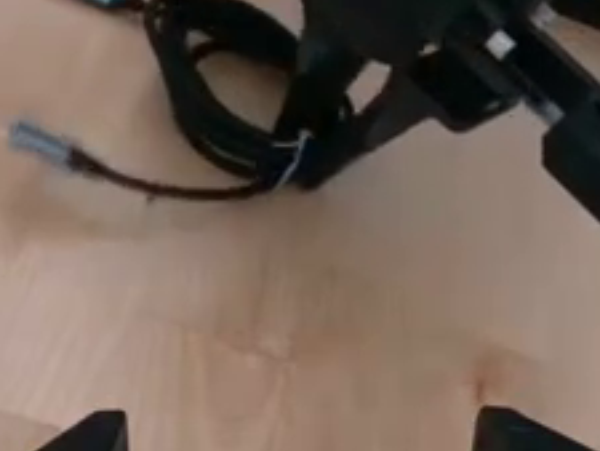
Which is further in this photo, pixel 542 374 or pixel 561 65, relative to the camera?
pixel 542 374

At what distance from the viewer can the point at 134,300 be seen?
270mm

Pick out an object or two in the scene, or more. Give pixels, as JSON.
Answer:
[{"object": "black USB-C cable", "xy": [209, 70]}]

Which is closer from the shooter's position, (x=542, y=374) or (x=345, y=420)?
(x=345, y=420)

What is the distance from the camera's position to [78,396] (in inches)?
9.65

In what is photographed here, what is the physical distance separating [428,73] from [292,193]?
0.074 meters

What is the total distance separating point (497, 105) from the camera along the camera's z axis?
0.847 ft

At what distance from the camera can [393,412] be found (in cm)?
27.6

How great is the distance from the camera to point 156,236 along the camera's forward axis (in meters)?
0.286

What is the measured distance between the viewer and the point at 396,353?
0.950 ft

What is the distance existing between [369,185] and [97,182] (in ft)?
0.333

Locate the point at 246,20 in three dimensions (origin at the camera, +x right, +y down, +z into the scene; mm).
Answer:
(-22, -79, 342)

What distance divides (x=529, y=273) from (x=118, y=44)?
0.176 metres

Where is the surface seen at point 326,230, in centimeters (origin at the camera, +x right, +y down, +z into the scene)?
(0.9, 0.2, 31.0)

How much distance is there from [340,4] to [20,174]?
12.5 cm

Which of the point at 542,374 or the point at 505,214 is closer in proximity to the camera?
the point at 542,374

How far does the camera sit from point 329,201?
12.54 inches

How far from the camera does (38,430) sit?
236mm
